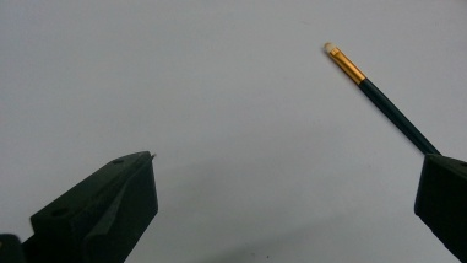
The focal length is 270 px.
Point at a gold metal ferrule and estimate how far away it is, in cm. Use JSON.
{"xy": [347, 65], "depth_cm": 19.7}
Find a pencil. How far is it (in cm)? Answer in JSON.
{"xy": [370, 90], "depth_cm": 18.9}
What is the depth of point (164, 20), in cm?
20.7
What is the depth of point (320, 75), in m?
0.197
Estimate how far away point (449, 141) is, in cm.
17.9
